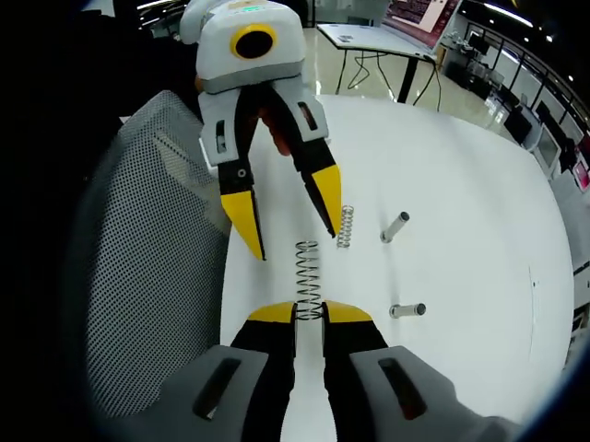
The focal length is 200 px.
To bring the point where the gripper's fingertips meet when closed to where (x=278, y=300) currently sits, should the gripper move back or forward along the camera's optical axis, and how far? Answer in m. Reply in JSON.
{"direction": "forward", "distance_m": 0.077}

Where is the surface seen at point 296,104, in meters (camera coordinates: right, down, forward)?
(-0.004, -0.085, 0.127)

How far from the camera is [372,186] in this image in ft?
0.886

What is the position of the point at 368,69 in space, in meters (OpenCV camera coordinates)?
(0.423, -0.960, 0.928)

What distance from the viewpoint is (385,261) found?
21.9cm

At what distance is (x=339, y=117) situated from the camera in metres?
0.351

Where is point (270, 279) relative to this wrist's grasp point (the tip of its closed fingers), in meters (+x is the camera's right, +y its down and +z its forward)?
(-0.040, 0.007, 0.088)

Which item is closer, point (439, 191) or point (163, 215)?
point (163, 215)

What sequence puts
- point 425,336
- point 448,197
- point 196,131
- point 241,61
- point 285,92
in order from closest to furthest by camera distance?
point 241,61 → point 285,92 → point 425,336 → point 196,131 → point 448,197

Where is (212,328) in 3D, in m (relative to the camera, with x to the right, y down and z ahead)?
(-0.121, 0.147, 0.213)

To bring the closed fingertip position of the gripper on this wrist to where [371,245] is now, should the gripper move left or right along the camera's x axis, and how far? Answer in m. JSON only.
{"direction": "right", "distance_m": 0.082}

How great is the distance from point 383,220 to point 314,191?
14.9 centimetres

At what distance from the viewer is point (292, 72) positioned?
11.4cm

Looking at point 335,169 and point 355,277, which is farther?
point 355,277

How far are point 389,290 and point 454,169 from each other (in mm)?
282

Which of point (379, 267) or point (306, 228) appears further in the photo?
point (306, 228)

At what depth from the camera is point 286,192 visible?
0.878 feet

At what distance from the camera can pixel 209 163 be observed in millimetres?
118

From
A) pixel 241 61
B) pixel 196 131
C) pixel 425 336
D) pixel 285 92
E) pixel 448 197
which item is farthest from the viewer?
pixel 448 197

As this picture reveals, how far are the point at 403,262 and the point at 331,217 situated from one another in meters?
0.143

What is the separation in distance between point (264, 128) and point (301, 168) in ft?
0.826

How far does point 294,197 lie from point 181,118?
0.187m

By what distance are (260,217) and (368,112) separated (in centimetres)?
32.1

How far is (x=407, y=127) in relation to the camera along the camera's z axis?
343 millimetres

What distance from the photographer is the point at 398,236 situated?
0.765 feet

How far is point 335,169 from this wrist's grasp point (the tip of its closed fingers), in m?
0.099

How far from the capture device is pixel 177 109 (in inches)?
6.83
